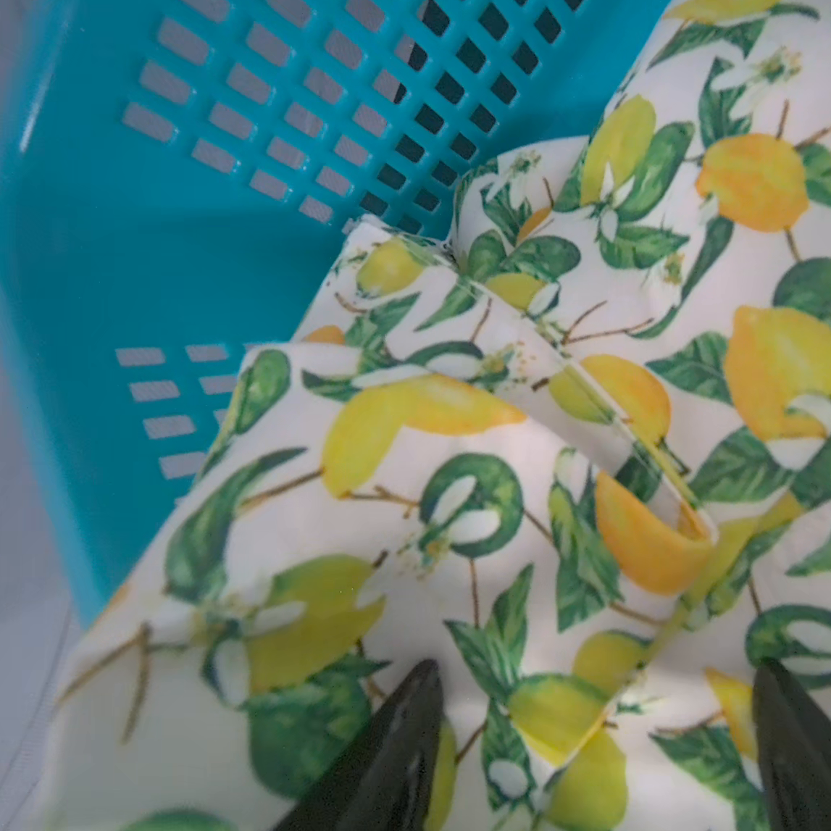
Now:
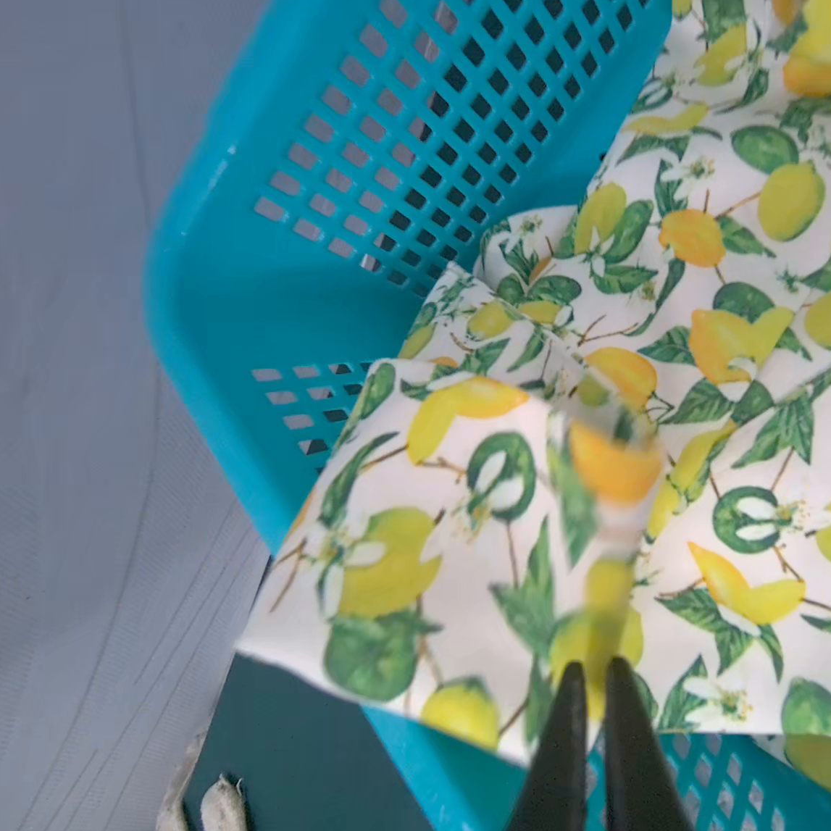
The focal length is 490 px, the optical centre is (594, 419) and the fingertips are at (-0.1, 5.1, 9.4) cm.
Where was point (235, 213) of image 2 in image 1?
[95, 124]
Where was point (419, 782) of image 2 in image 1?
out of view
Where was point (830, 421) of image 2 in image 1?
out of view
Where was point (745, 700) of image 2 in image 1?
out of view
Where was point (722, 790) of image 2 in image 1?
out of view
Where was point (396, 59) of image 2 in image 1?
out of view
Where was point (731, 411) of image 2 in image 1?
[787, 485]
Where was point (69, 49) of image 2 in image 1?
out of view
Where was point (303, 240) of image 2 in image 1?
[210, 171]
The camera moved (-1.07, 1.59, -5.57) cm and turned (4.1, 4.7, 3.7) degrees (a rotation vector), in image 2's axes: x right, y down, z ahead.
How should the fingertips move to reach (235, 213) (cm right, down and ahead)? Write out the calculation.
In image 1: (95, 124)
Lens distortion: small
With the camera's turn undone = (95, 124) rotated by (-4.1, -4.7, -3.7) degrees = (10, 180)
Disparity in x = 10 - 235 = -225 px
Pixels from centre = 10 - 594 = -584 px
Depth = (focal length * move right - pixels from centre * move ahead) / disparity = (490 * (-1.07) - (-584) * (-5.57)) / (-225) = (-524.3 - 3252.88) / (-225) = -3777.18 / (-225) = 16.8 cm
Right of the camera ~ -12.3 cm
Down from the camera ~ -6.6 cm
Offset = (right, down, depth) - fingertips = (-12.3, -6.6, 16.8) - (-0.1, 5.1, 9.4) = (-12.2, -11.7, 7.4) cm
Would the fingertips close on that exact spot? no
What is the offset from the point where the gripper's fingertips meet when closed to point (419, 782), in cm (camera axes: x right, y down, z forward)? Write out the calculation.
In image 1: out of view, so can't triangulate
Depth by eye ~ 12.1 cm
Right of the camera ~ -4.3 cm
Down from the camera ~ 8.4 cm
Offset = (right, down, depth) - fingertips = (-4.3, 8.4, 12.1) - (-0.1, 5.1, 9.4) = (-4.2, 3.3, 2.7) cm
Would the fingertips close on that exact spot? no
